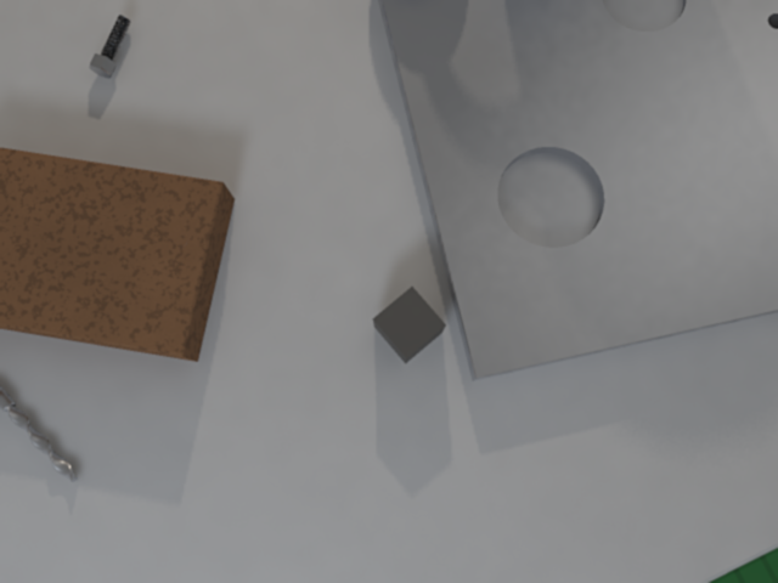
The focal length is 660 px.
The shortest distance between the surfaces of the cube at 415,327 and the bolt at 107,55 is 6 inches.
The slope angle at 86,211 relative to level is 0°.
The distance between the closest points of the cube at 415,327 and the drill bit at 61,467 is 5 inches.
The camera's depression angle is 78°.
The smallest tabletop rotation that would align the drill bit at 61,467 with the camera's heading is 43°.
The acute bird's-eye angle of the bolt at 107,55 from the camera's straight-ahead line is 21°.
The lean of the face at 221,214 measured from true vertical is 1°.
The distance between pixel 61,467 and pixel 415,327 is 6 inches.
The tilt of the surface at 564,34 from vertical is 90°.
